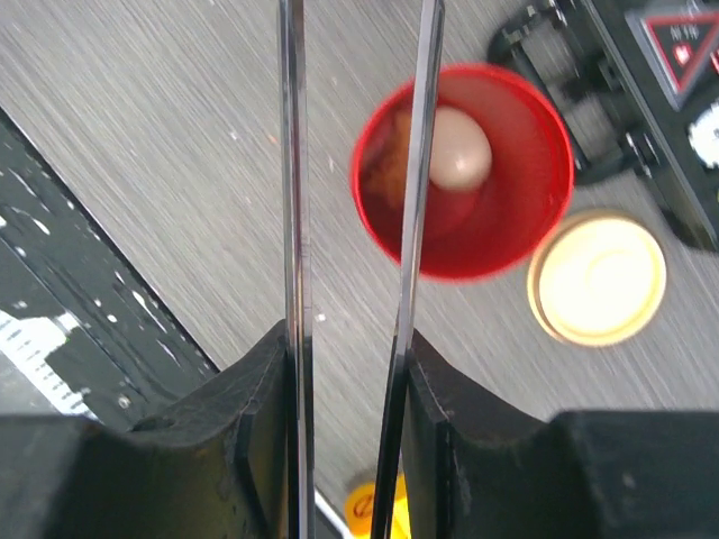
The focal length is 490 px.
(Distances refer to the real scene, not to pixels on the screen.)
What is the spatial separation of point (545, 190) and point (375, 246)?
160 millimetres

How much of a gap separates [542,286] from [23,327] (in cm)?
42.4

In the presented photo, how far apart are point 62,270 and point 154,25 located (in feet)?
0.662

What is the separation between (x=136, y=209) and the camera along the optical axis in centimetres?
37.9

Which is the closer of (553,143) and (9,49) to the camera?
(553,143)

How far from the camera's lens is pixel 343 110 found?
37.1 cm

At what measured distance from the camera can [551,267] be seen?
0.392m

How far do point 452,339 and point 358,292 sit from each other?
3.54 inches

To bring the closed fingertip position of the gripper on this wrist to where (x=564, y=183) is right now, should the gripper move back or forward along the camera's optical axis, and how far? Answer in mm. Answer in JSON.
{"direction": "forward", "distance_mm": 91}

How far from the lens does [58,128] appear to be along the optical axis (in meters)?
0.364

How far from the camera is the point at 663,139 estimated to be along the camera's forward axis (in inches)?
13.19

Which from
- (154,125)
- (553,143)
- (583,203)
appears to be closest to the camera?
(553,143)

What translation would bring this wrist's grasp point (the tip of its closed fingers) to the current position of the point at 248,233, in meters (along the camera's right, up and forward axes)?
(-0.084, 0.049, 0.238)

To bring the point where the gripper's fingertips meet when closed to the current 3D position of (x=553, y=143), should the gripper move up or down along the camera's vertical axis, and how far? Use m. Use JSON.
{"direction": "up", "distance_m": 0.083}

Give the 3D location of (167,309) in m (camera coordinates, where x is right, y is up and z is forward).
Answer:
(-0.158, -0.033, 0.400)

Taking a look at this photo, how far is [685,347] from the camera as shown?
42.5cm

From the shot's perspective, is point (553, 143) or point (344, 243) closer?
point (553, 143)

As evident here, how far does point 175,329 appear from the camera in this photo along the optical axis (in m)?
0.400

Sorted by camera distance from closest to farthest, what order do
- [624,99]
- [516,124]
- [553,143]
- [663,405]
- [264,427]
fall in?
1. [264,427]
2. [553,143]
3. [516,124]
4. [624,99]
5. [663,405]

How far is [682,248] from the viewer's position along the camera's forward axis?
406 mm

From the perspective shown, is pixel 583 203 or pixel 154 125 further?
pixel 583 203

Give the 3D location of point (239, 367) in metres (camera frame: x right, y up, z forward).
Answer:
(-0.026, -0.021, 0.104)

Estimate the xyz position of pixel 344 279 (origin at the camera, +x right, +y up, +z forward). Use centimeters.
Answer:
(-1.3, -0.8, 39.9)

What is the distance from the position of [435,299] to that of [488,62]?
0.188m

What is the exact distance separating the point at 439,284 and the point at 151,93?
10.55 inches

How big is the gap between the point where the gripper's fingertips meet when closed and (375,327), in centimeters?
26.1

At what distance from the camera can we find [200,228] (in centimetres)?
38.4
